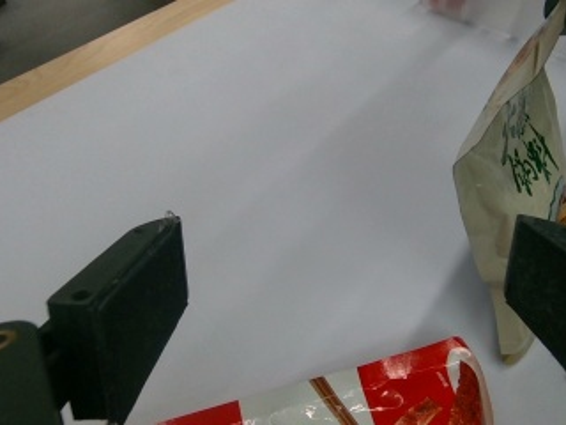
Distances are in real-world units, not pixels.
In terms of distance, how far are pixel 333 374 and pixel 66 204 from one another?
0.210 m

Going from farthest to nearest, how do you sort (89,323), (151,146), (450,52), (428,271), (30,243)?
(450,52) → (151,146) → (30,243) → (428,271) → (89,323)

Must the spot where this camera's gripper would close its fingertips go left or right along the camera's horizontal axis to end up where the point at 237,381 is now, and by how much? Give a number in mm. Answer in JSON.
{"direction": "left", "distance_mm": 39}

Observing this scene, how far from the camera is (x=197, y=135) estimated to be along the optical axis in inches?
11.90

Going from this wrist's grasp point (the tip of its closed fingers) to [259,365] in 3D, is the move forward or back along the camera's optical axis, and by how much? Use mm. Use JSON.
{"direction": "forward", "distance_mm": 87}

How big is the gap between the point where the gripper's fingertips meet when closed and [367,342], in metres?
0.113

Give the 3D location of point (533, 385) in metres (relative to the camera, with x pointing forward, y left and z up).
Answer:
(0.183, -0.125, -0.086)

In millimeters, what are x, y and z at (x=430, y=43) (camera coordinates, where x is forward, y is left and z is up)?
(360, -142, 163)

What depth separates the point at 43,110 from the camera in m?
0.329

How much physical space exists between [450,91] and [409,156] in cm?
8.9

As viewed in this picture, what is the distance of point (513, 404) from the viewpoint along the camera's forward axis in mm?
179

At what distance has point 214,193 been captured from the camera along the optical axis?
0.268 metres

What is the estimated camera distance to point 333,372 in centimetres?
18.4

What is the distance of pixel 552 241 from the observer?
7.7 centimetres

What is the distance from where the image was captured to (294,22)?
0.393m

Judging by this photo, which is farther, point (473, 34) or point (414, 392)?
point (473, 34)

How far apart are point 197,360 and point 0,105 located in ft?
1.056

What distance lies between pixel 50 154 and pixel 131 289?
0.275 meters

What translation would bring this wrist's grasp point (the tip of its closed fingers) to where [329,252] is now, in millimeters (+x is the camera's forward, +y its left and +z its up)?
(123, -13, -17)

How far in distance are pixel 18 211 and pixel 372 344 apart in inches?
9.68

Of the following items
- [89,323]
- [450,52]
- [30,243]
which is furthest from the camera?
[450,52]

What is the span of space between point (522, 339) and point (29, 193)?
321 millimetres

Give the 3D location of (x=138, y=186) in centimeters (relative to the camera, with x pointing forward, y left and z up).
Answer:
(27.5, 10.1, 1.8)

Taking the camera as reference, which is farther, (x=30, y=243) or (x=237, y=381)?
(x=30, y=243)

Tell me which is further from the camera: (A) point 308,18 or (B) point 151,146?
(A) point 308,18

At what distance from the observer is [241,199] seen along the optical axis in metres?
0.264

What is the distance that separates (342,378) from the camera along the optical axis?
0.182 meters
